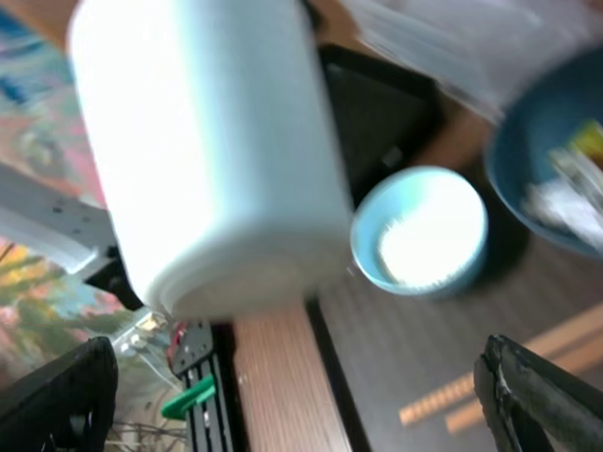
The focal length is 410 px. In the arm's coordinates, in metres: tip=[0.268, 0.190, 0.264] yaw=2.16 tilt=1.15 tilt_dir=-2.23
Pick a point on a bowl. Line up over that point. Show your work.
Bowl: pixel (426, 190)
Spot straight below the gripper: below the image
Gap right in the image ≈ -0.012 m
Gap up in the image ≈ 0.223 m
Image right, in the arm's axes = (cos(yaw), sin(yaw)) = (cos(2.16), sin(2.16)) = (-0.556, 0.831)
Image up, in the arm's axes = (-sin(yaw), cos(yaw)) = (-0.831, -0.556)
Move = gap right · image right + gap up · image up = -0.012 · (-0.556, 0.831) + 0.223 · (-0.831, -0.556) = (-0.179, -0.134) m
New position = tip + move = (0.268, 0.190) + (-0.179, -0.134) = (0.089, 0.056) m
Distance to move = √((-0.179)² + (-0.134)²) = 0.224 m
Lined up already (within 0.02 m)? 0.224 ≥ 0.02, so no
